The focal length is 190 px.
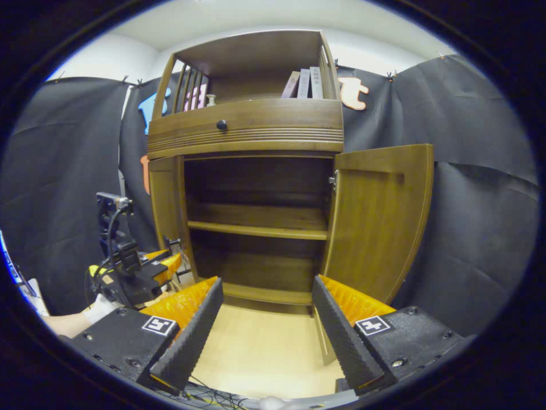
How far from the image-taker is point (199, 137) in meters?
0.431

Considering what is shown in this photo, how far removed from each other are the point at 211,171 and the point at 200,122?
0.466 m

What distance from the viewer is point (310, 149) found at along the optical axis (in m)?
0.396

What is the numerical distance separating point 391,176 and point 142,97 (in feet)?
4.817

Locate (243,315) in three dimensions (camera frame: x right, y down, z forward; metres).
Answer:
(-0.109, 0.470, 0.562)

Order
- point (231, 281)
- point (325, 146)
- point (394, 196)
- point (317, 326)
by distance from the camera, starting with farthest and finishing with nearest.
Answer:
point (231, 281), point (317, 326), point (325, 146), point (394, 196)

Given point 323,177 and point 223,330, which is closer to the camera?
point 223,330

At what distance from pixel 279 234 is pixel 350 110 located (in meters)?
0.924

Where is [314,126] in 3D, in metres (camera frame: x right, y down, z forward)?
(0.099, -0.209, 0.384)

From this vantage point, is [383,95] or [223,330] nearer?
[223,330]

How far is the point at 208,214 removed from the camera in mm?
649

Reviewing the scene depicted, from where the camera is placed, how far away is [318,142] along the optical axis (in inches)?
15.37

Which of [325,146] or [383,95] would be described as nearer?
[325,146]

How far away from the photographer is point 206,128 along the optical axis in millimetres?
423

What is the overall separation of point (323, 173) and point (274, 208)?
29.8 cm

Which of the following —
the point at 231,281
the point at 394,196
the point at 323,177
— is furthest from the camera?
the point at 323,177

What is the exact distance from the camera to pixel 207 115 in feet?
1.364

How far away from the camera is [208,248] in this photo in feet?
3.060

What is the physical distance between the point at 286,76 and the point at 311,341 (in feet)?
4.220

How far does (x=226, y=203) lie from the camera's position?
0.851 m

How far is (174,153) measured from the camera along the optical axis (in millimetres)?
449

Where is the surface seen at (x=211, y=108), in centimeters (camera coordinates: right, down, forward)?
(-16.3, -29.9, 41.0)

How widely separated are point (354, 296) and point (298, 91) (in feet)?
2.403
